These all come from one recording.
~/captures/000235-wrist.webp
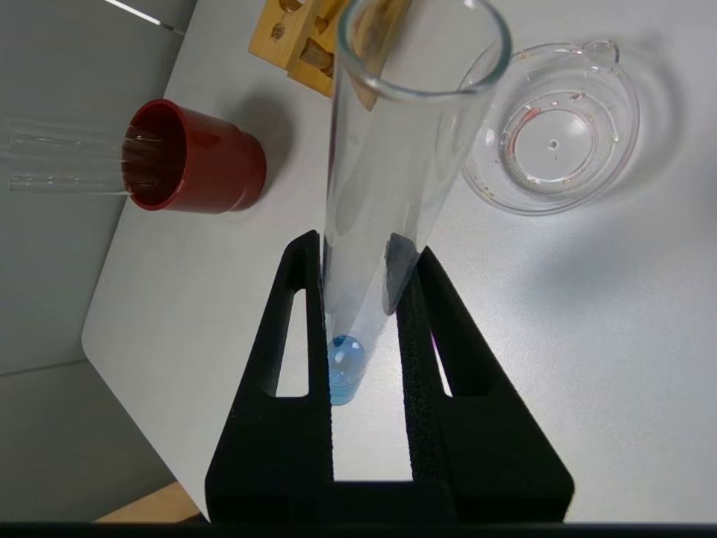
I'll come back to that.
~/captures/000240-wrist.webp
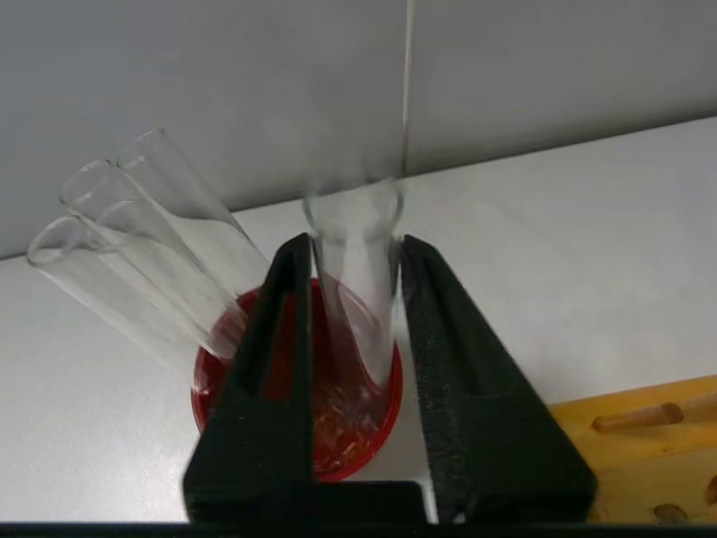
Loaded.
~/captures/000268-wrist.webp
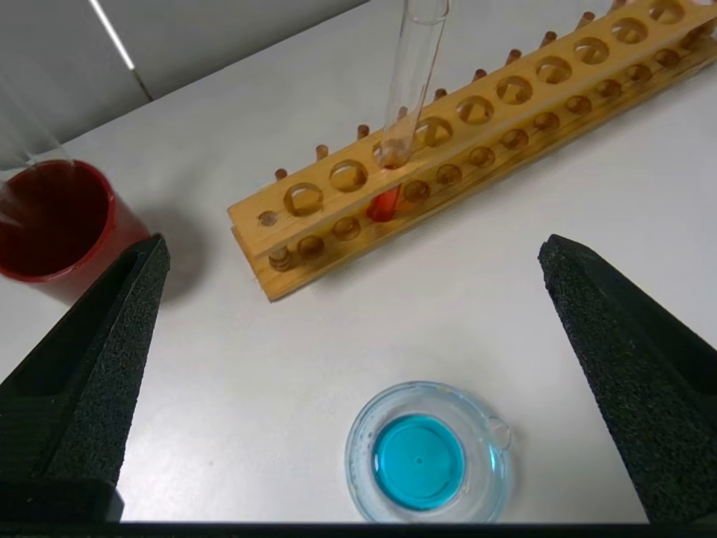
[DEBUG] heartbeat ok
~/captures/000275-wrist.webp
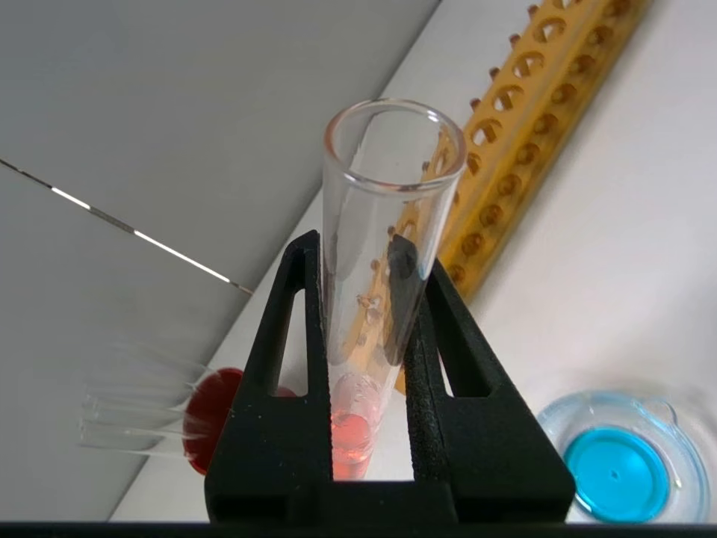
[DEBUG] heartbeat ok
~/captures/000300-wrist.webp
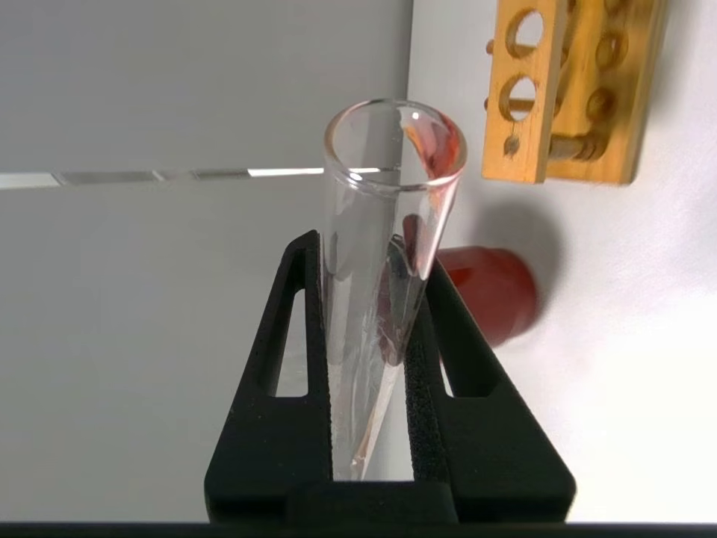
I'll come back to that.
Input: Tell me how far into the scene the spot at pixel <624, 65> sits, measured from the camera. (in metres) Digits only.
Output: 0.275
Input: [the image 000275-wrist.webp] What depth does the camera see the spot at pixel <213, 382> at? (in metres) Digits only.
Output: 0.387
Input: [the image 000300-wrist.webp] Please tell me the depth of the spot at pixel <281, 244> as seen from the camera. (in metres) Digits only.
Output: 0.436
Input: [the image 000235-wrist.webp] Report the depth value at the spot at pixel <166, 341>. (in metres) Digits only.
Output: 0.479
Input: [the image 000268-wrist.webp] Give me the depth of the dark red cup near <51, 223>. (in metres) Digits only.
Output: 0.306
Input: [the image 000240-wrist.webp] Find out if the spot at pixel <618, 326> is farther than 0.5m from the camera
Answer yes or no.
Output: no
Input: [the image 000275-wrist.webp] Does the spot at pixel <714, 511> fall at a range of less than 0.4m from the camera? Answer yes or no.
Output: yes
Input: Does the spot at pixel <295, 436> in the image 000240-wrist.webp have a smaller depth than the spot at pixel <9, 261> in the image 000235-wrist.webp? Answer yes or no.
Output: yes
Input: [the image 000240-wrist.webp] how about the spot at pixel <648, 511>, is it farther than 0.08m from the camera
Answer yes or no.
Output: yes
